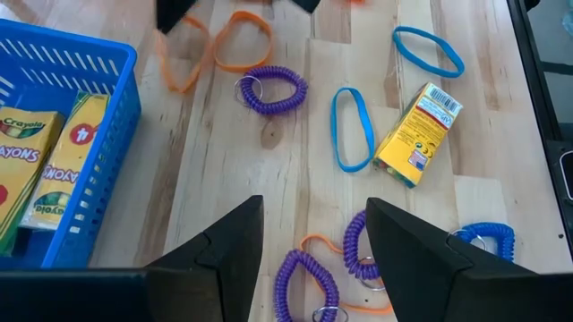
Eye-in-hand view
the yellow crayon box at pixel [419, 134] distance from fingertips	16.4 centimeters.
